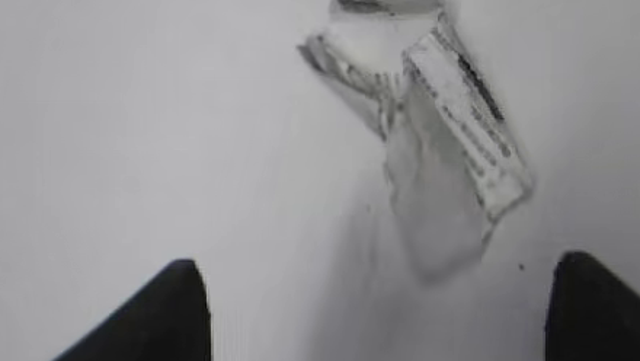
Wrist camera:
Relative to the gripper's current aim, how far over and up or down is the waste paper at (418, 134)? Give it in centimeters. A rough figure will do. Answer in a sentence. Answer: Getting the TCP in line with the waste paper takes 1 centimetre right and 1 centimetre up.
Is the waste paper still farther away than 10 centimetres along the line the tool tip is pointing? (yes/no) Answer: no
